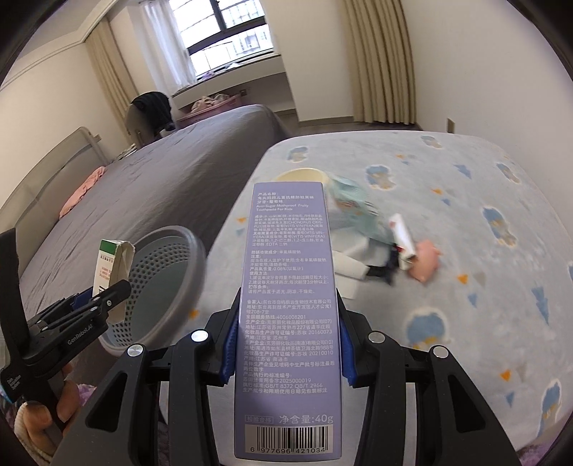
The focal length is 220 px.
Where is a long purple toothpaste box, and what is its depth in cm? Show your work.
Position in the image: (288, 308)
Opposite edges: (238, 321), (339, 321)
Span in pixels = 339 - 238 = 101 px
True span ≈ 4.3 cm
Depth = focal length · true span / span in pixels = 220 · 4.3 / 101 = 9.4 cm
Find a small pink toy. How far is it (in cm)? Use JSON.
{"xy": [424, 263], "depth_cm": 20.3}
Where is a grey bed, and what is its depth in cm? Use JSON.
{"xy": [161, 179], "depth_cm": 58.3}
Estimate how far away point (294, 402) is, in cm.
6.9
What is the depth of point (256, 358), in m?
0.080
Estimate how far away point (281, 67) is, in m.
1.548
